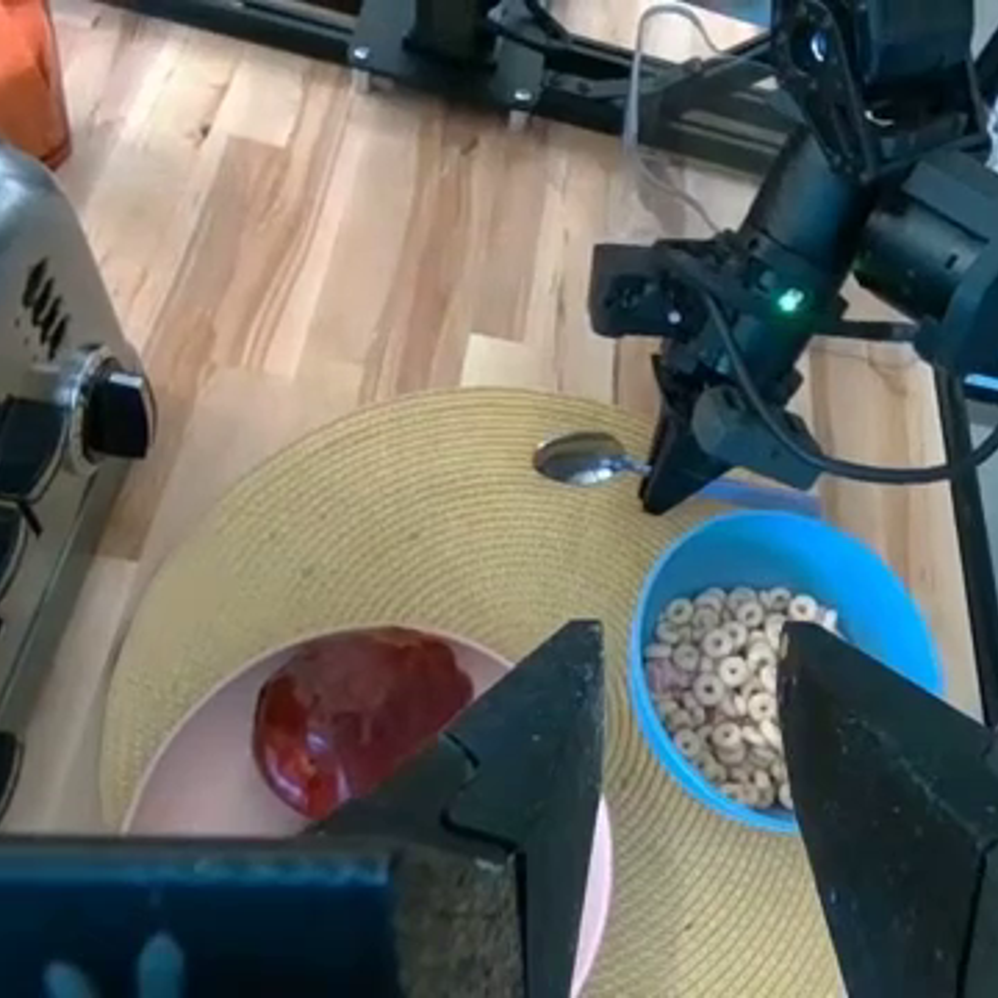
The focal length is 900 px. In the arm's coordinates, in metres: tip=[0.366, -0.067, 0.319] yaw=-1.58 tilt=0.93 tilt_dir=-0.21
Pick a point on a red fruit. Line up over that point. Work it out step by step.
Red fruit: pixel (372, 691)
Spot straight below the gripper: (455, 944)
Gap right in the picture ~ -0.046 m
Gap up in the picture ~ 0.081 m
Picture right, in the arm's axes = (cos(yaw), sin(yaw)) = (cos(-1.58), sin(-1.58)) = (-0.009, -1.000)
Picture up, in the arm's axes = (-sin(yaw), cos(yaw)) = (1.000, -0.009)
Move = gap right * picture right + gap up * picture up = -0.046 * (-0.009, -1.000) + 0.081 * (1.000, -0.009) = (0.081, 0.045) m
New position = tip + move = (0.366, -0.067) + (0.081, 0.045) = (0.447, -0.022) m
Distance to move = sqrt(0.081**2 + 0.045**2) = 0.093 m
Lined up already (within 0.02 m)? 0.093 >= 0.02, so no
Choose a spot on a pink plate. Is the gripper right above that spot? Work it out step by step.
Pink plate: pixel (206, 794)
Spot straight below the gripper: (455, 944)
Gap right in the picture ~ -0.108 m
Gap up in the picture ~ 0.052 m
Picture right, in the arm's axes = (cos(yaw), sin(yaw)) = (cos(-1.58), sin(-1.58)) = (-0.009, -1.000)
Picture up, in the arm's axes = (-sin(yaw), cos(yaw)) = (1.000, -0.009)
Move = gap right * picture right + gap up * picture up = -0.108 * (-0.009, -1.000) + 0.052 * (1.000, -0.009) = (0.053, 0.108) m
New position = tip + move = (0.366, -0.067) + (0.053, 0.108) = (0.419, 0.041) m
Distance to move = sqrt(0.053**2 + 0.108**2) = 0.120 m
Lined up (within 0.02 m)? 0.120 >= 0.02, so no
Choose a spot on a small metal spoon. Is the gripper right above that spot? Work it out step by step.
Small metal spoon: pixel (580, 458)
Spot straight below the gripper: (455, 944)
Gap right in the picture ~ 0.045 m
Gap up in the picture ~ 0.244 m
Picture right, in the arm's axes = (cos(yaw), sin(yaw)) = (cos(-1.58), sin(-1.58)) = (-0.009, -1.000)
Picture up, in the arm's axes = (-sin(yaw), cos(yaw)) = (1.000, -0.009)
Move = gap right * picture right + gap up * picture up = 0.045 * (-0.009, -1.000) + 0.244 * (1.000, -0.009) = (0.244, -0.047) m
New position = tip + move = (0.366, -0.067) + (0.244, -0.047) = (0.610, -0.114) m
Distance to move = sqrt(0.244**2 + (-0.047)**2) = 0.248 m
Lined up (within 0.02 m)? 0.248 >= 0.02, so no
